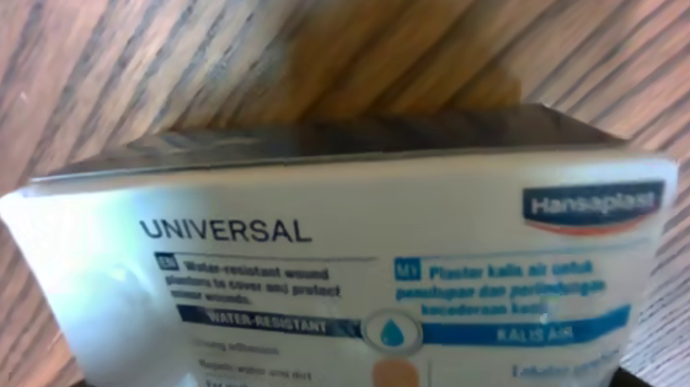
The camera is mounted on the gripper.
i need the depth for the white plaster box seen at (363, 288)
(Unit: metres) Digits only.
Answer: 0.051
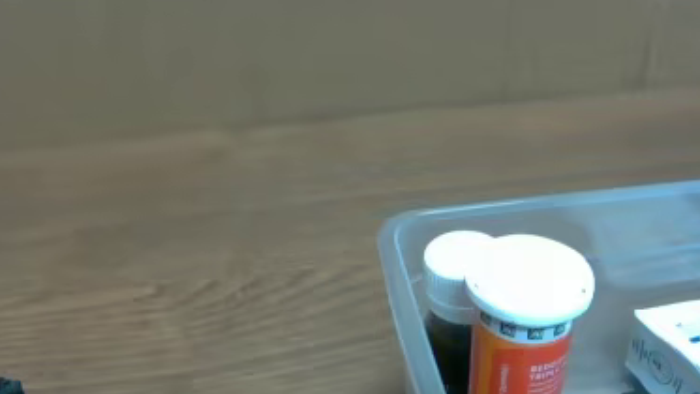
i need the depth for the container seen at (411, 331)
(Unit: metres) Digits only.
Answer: 0.208
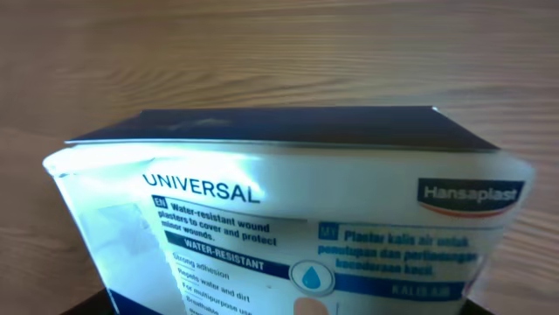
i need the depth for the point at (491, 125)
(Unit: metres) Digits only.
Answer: 0.288
